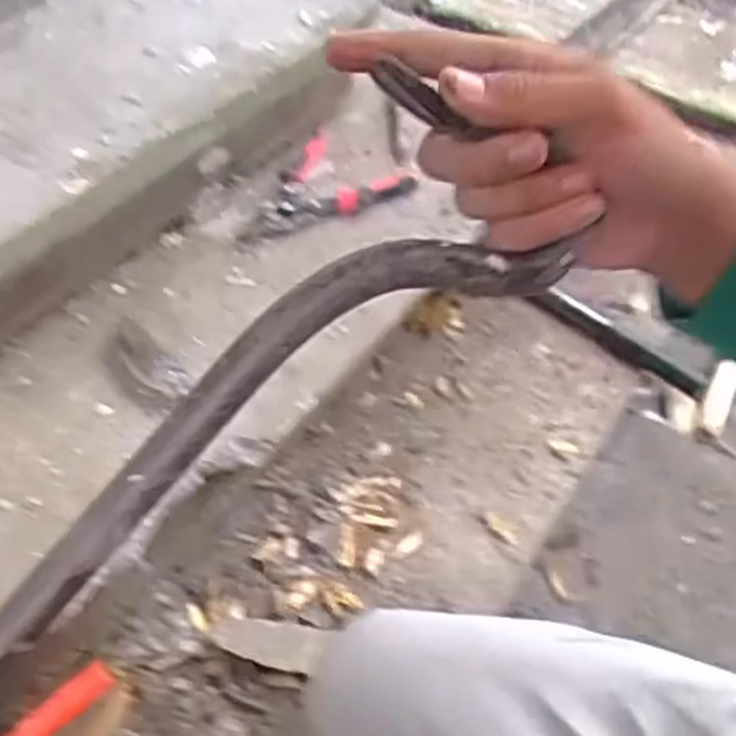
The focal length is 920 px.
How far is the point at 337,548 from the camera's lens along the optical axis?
0.930 metres

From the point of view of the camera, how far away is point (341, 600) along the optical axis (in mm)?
891

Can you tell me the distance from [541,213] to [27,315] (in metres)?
0.627

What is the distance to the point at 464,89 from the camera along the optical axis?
0.359 meters

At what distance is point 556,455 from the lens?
1.050 m

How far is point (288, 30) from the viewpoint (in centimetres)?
105.5

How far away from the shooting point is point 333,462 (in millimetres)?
1005

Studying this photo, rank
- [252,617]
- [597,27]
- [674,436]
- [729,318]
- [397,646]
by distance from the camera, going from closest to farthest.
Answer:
1. [729,318]
2. [397,646]
3. [252,617]
4. [674,436]
5. [597,27]

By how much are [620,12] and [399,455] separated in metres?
1.200

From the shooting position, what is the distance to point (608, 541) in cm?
105.4

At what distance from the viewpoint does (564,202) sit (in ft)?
1.250

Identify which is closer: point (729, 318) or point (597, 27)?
point (729, 318)

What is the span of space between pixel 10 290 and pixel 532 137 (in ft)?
1.944

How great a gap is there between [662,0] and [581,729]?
1.683 meters

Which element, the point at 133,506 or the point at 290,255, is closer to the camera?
the point at 133,506

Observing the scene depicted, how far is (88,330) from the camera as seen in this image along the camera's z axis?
2.954 ft

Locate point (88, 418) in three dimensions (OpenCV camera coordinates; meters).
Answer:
(-0.253, 0.046, 0.822)

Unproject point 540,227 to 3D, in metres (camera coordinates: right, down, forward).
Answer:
(0.072, -0.059, 0.389)

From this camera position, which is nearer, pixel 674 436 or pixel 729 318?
pixel 729 318

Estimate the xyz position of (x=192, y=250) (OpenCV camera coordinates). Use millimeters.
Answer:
(-192, -128, 992)

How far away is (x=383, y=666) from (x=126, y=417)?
33.2cm

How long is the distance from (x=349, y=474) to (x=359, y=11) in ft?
1.952

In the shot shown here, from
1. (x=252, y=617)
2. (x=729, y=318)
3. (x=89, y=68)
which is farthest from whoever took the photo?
(x=89, y=68)
